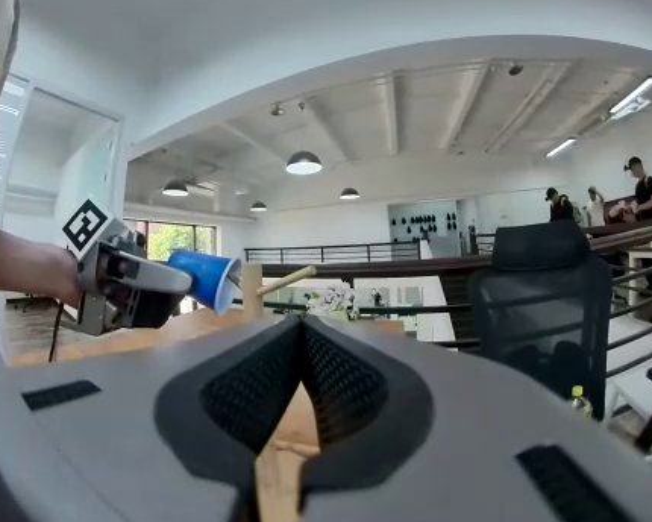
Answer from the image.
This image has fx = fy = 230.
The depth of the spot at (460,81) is 9 ft.
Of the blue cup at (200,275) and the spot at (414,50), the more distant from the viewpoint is the spot at (414,50).
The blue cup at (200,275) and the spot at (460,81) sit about 15 ft from each other.
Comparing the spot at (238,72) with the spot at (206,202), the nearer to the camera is the spot at (238,72).
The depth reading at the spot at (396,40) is 3 ft.
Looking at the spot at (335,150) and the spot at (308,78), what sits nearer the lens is the spot at (308,78).
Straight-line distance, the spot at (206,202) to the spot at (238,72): 17 ft.
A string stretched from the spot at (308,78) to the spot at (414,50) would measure 2 ft.
